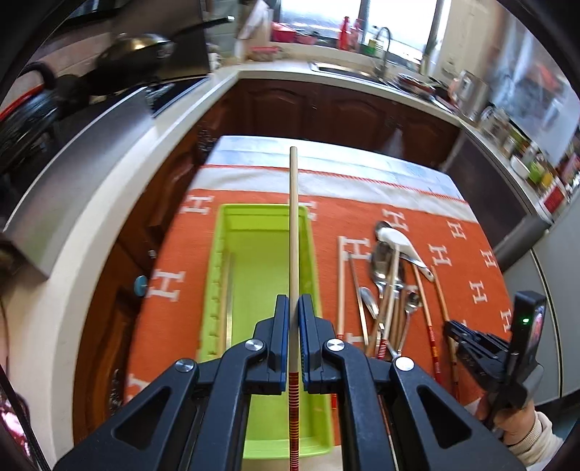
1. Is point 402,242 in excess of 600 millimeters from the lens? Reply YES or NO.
NO.
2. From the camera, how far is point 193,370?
The estimated depth of point 193,370 from the camera is 63 millimeters.
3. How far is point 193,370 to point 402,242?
Measured point to point, point 193,370 and point 402,242 are 333 millimeters apart.
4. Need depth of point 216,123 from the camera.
Along the camera's viewing axis, point 216,123 is 615 millimeters out.
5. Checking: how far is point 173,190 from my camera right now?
Looking through the camera, point 173,190 is about 429 millimeters away.
